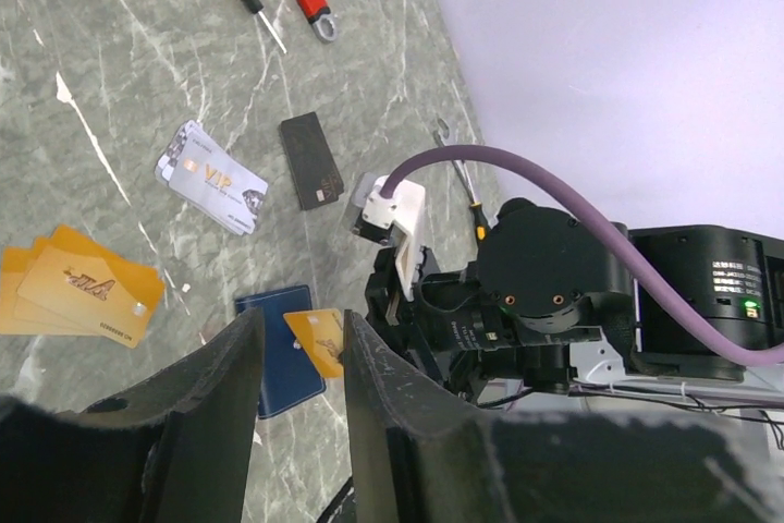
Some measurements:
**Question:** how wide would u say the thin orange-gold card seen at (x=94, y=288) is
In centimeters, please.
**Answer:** 5.3cm, roughly.

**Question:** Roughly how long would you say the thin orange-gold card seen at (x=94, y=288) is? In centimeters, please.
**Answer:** 8.4cm end to end.

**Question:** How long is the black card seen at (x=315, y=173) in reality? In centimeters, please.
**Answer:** Looks like 9.2cm.

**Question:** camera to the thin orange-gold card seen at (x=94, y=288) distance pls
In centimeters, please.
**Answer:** 32.3cm or so.

